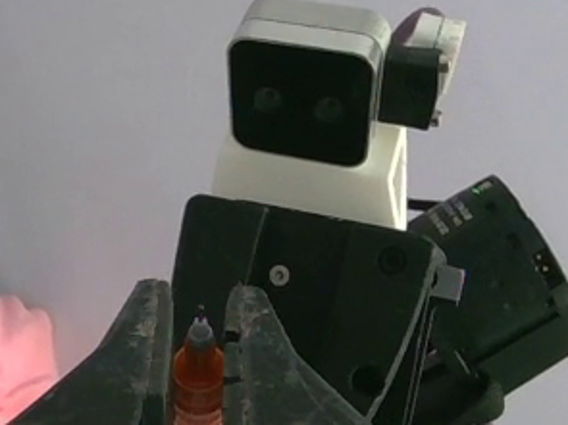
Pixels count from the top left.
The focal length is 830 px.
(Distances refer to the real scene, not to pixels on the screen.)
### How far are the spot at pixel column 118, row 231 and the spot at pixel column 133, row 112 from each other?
11.5 centimetres

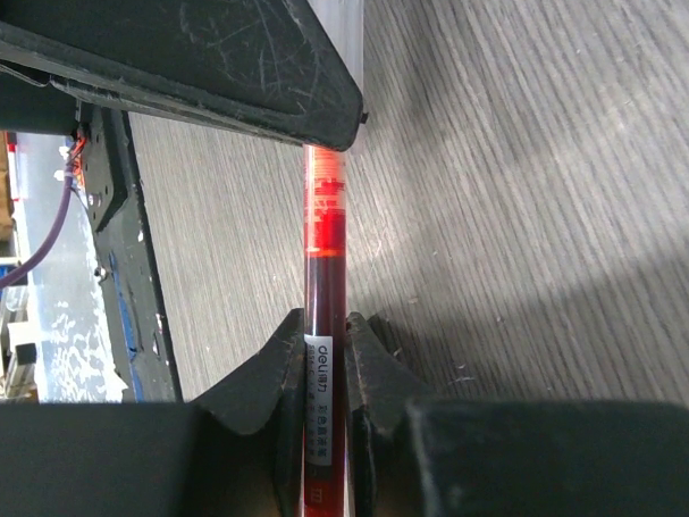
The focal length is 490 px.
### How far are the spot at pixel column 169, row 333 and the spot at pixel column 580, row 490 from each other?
28.4 centimetres

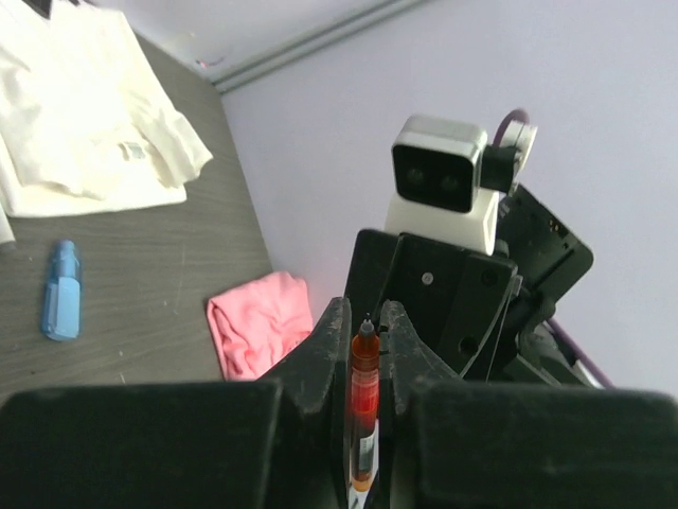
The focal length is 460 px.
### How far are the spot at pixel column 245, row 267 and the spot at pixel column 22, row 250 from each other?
34.2 centimetres

